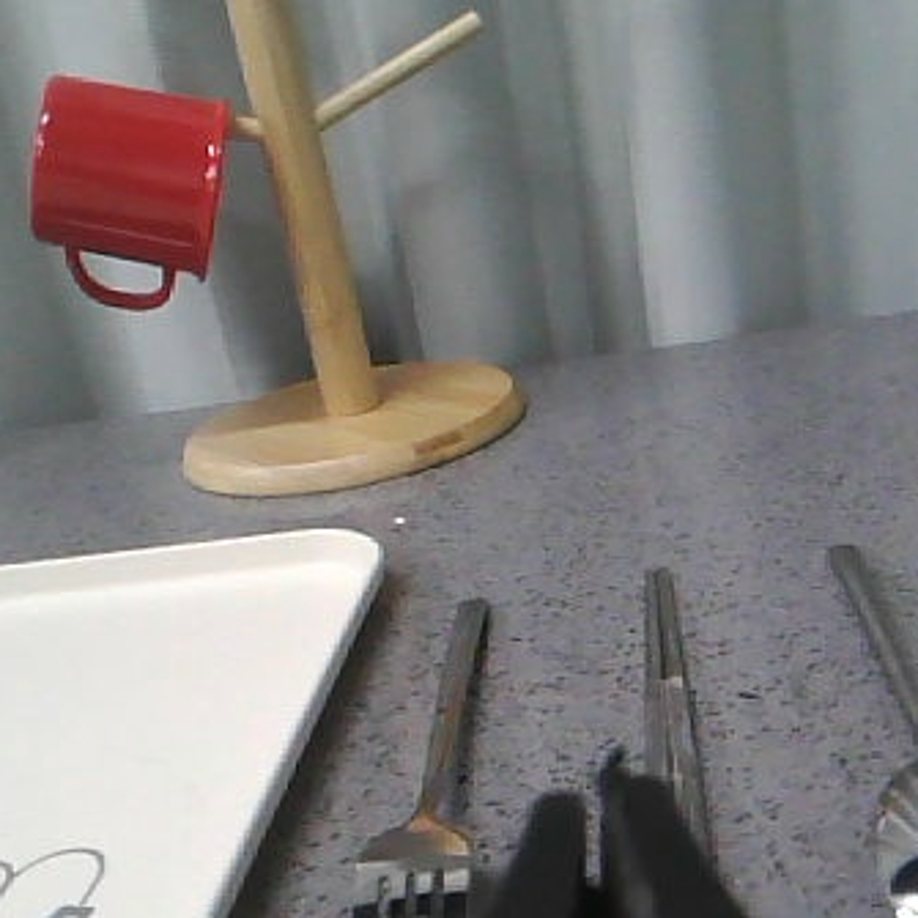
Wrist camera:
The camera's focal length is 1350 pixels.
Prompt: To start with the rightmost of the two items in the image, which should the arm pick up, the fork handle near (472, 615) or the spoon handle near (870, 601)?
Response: the spoon handle

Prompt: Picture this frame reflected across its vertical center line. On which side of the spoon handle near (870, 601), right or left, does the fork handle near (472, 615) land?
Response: right

